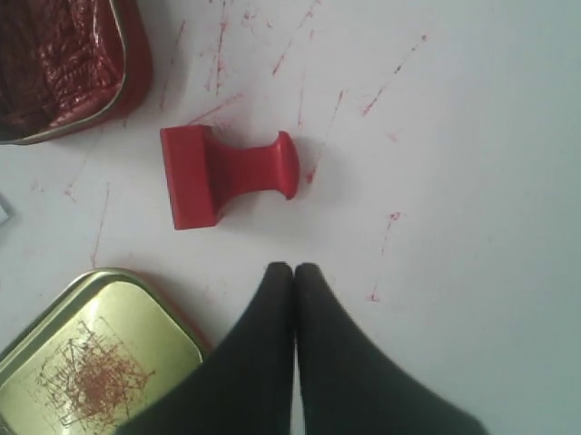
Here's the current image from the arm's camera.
[INFO] the spot at column 100, row 109 distance from viewpoint: 18.5 cm
[INFO] the spot at column 578, row 281 distance from lens: 18.2 cm
[INFO] the spot at column 74, row 411 depth: 22.5 cm
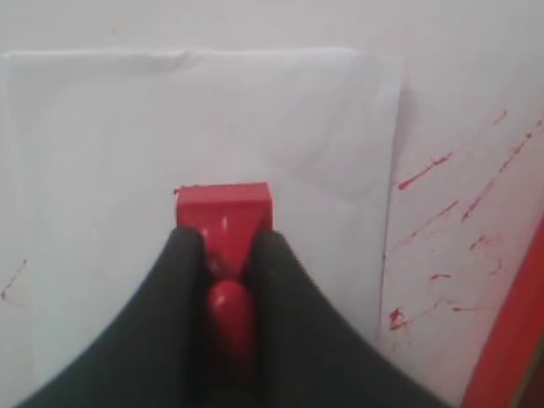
[INFO] the spot at column 271, row 330 distance from viewpoint: 9.2 cm
[INFO] the spot at column 532, row 380 distance from lens: 18.9 cm
[INFO] the spot at column 173, row 45 depth: 16.1 cm
